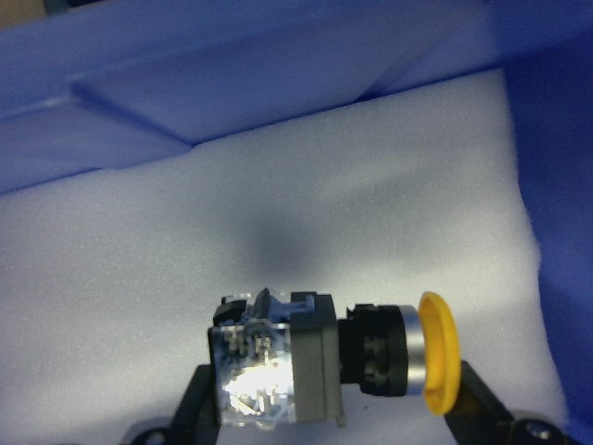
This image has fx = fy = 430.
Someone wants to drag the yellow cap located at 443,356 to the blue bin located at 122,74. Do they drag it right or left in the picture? left
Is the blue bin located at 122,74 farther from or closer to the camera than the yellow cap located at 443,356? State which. closer
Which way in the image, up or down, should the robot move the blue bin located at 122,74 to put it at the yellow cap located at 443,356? down
